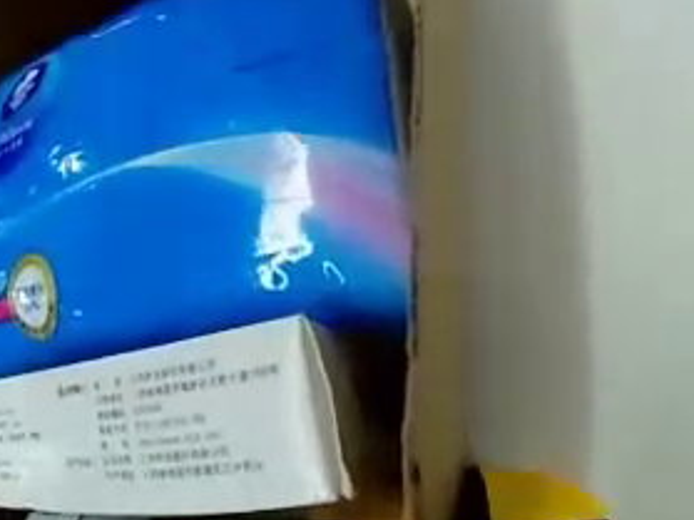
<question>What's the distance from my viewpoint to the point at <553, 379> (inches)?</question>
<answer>About 4.9 inches.</answer>
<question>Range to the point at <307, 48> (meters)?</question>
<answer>About 0.097 meters.</answer>
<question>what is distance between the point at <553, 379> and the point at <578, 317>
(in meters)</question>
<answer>About 0.018 meters.</answer>
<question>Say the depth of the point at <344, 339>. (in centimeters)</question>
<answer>About 8.5 centimeters.</answer>
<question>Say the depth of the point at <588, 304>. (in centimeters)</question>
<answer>About 12.6 centimeters.</answer>
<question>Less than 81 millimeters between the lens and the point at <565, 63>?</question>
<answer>No.</answer>
